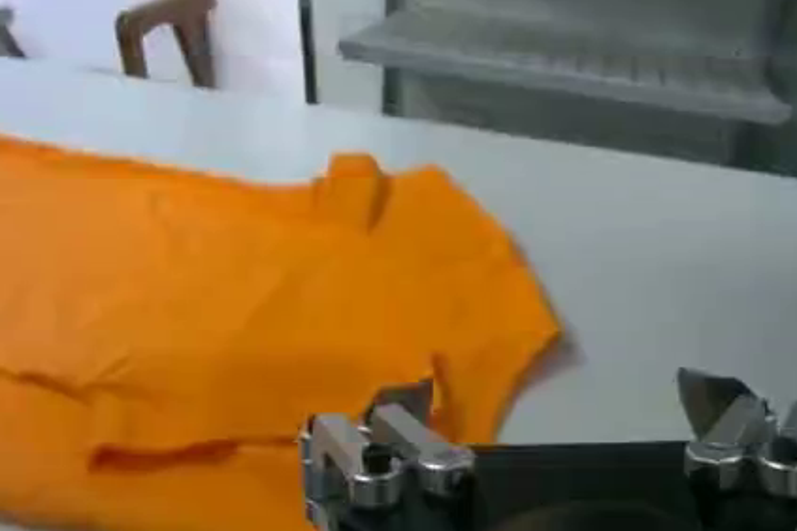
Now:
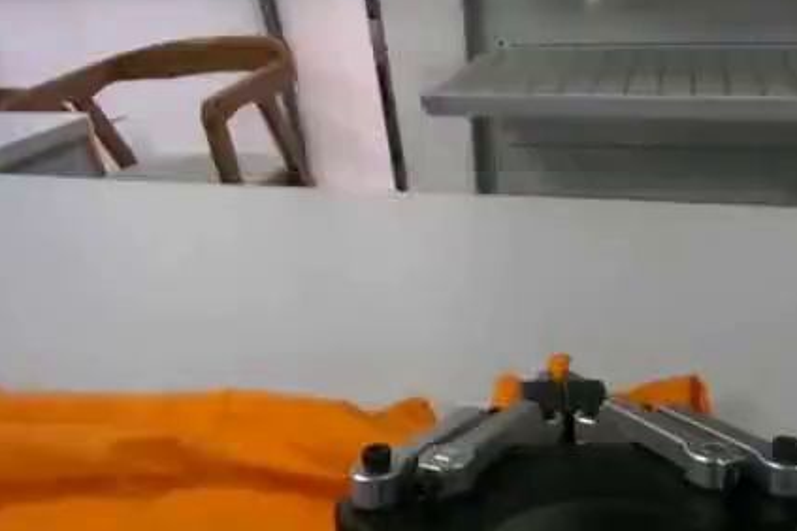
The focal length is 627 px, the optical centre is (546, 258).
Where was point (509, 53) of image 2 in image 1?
[425, 14]
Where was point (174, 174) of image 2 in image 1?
hidden
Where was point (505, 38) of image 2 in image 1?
[422, 0]
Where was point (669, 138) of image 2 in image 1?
[559, 112]
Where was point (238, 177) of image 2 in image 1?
hidden
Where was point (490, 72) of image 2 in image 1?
[405, 28]
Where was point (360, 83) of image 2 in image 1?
[276, 23]
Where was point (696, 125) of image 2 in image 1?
[582, 103]
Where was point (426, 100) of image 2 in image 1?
[343, 45]
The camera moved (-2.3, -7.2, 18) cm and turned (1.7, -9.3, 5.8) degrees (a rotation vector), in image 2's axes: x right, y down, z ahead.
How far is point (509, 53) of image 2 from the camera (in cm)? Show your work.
In image 1: (425, 14)
Lens distortion: small
With the camera's turn undone = (425, 14) rotated by (-1.7, 9.3, -5.8) degrees = (507, 48)
Shift in y = 48 - 53 = -5 px, too small to triangulate
Depth by eye: about 136.5 cm
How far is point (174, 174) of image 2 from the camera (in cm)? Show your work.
In image 1: hidden, so can't triangulate
Depth by eye: about 157.5 cm
